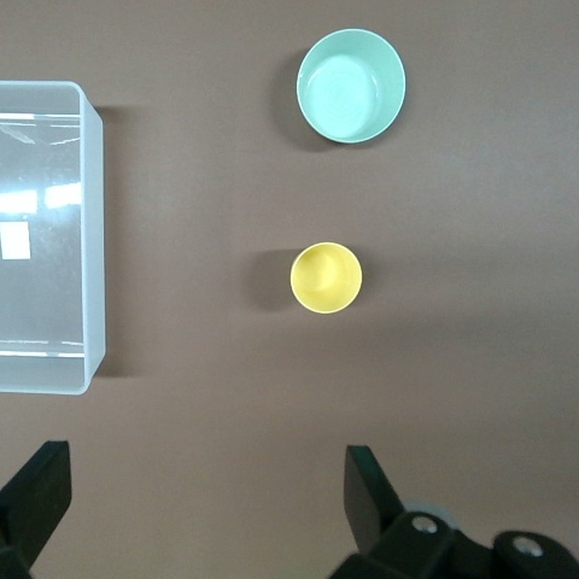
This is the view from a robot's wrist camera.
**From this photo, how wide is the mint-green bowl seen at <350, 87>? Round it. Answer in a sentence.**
The span of the mint-green bowl seen at <350, 87> from edge to edge is 5 inches.

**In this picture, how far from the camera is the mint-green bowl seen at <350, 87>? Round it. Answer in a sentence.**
As far as I can tell, the mint-green bowl seen at <350, 87> is 22 inches from the camera.

